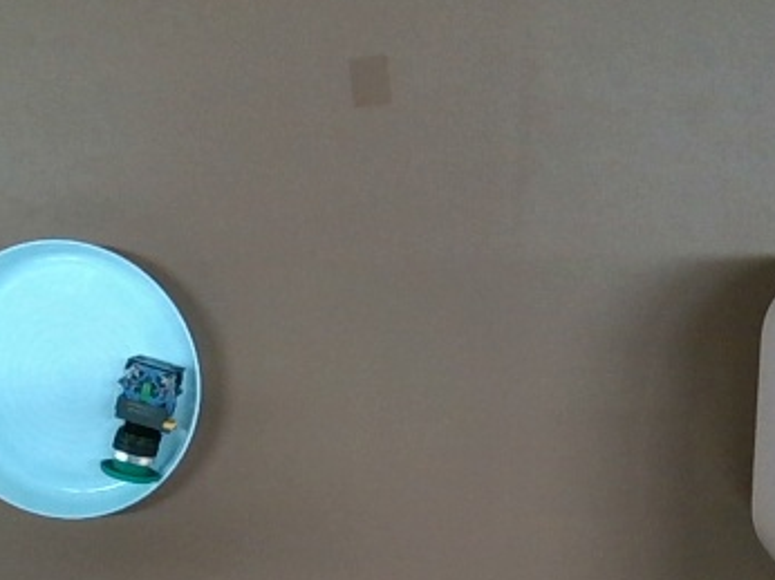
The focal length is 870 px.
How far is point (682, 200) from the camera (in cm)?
52.4
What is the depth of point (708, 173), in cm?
52.0
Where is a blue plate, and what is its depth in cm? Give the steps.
Pixel: (39, 328)
Edges: (64, 240), (64, 516)
Apparent span = 516 - 240 = 276 px
Real span ≈ 18.3 cm
Depth = focal length * real span / apparent span = 870 * 18.3 / 276 = 57.7 cm
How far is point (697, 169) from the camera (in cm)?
52.0
